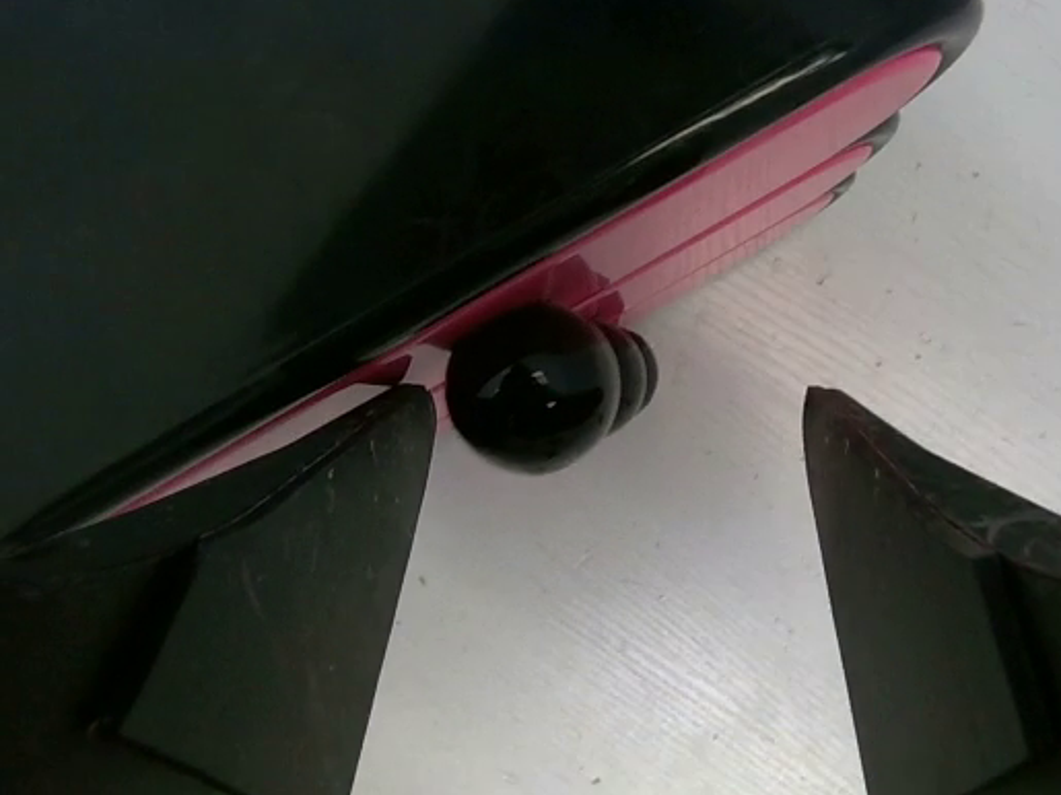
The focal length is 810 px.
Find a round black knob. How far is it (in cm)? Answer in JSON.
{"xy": [530, 392], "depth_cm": 13.6}
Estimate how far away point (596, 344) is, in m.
0.146
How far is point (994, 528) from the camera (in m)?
0.081
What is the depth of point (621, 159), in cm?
11.7
